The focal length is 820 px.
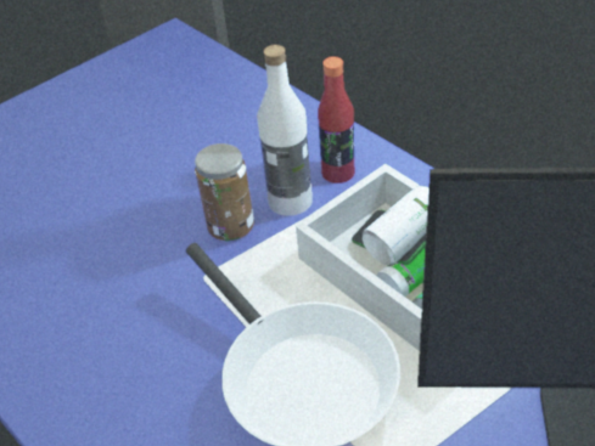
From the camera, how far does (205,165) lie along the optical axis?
4.143 ft

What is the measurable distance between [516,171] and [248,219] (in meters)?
0.66

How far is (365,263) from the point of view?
1.29 metres

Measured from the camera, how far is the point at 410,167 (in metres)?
1.46

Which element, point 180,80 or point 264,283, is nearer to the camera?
point 264,283

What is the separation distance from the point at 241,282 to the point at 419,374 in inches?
15.74

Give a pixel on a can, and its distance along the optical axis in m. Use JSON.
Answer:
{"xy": [398, 227], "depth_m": 1.187}

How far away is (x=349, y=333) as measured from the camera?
3.877 ft

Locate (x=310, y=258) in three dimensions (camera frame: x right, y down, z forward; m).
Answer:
(0.021, 0.055, 1.280)

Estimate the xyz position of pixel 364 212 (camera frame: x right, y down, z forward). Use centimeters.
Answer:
(11.1, -1.8, 135.6)

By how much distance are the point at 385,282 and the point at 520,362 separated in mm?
314

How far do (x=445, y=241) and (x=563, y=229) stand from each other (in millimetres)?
115

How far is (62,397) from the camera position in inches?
45.74

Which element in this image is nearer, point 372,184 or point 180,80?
point 372,184

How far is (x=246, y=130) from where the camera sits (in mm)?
1562

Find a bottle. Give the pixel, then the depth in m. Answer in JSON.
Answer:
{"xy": [336, 126], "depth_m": 1.350}

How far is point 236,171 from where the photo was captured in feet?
4.15

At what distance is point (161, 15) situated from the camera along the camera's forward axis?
7.510ft

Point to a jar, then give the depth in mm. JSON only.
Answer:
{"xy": [224, 191], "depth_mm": 1272}
